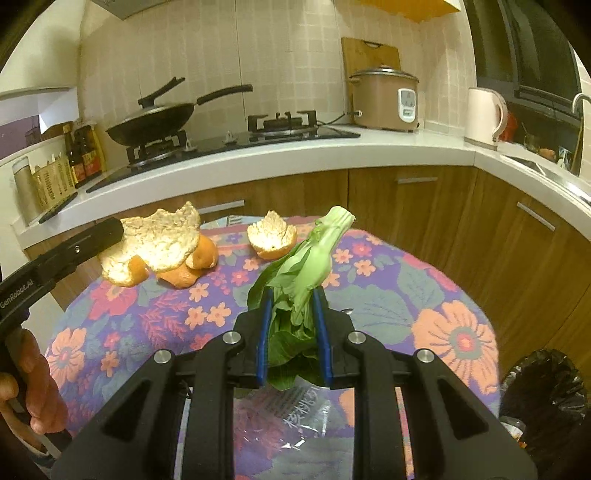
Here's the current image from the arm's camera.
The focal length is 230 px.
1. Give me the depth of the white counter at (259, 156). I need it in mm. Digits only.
404
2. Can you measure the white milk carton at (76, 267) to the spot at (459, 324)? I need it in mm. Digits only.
Can't see any white milk carton
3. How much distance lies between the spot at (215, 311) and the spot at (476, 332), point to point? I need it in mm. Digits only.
289
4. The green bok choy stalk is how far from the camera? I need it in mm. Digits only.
123
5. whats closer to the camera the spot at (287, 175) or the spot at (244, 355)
spot at (244, 355)
